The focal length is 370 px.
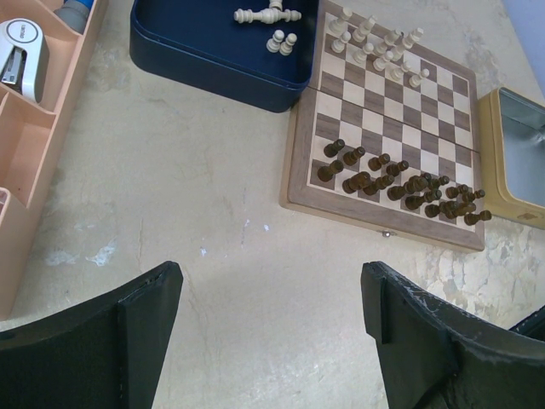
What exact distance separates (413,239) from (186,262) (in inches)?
11.16

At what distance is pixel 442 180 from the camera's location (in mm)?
439

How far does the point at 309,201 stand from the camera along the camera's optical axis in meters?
0.39

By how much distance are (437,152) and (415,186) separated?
0.391 ft

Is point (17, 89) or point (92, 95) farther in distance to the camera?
point (92, 95)

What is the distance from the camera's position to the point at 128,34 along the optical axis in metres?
0.39

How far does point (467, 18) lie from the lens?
62.9 centimetres

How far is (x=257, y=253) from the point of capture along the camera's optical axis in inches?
15.03

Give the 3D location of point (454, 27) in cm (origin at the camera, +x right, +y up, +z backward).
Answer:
(31.2, 30.3, -60.7)

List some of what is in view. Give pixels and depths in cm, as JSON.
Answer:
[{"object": "board", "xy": [301, 175], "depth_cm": 39.6}]

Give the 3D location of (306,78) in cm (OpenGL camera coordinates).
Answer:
(3.7, 13.8, -40.2)

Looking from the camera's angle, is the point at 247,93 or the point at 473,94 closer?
the point at 247,93

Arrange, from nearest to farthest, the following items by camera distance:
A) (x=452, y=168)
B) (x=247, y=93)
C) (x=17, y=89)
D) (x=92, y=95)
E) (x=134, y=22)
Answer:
(x=17, y=89) < (x=134, y=22) < (x=92, y=95) < (x=247, y=93) < (x=452, y=168)

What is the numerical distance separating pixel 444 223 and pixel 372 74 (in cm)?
21.4

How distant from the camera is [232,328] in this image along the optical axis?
0.35 m

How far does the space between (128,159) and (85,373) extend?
12.04 inches

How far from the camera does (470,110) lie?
527mm

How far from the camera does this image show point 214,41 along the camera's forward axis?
425 millimetres
